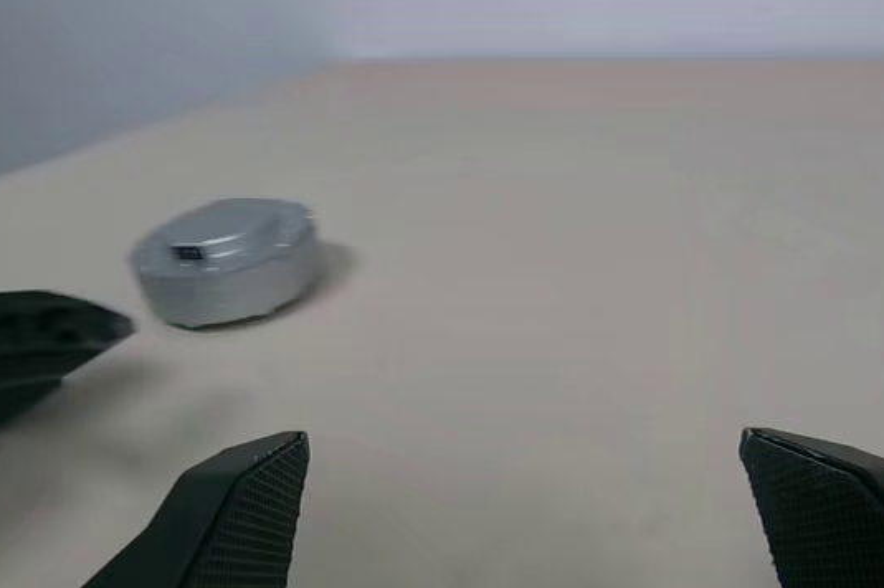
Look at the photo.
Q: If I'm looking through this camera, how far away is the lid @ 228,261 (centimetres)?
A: Its depth is about 30.1 cm.
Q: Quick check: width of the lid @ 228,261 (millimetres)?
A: roughly 86 mm
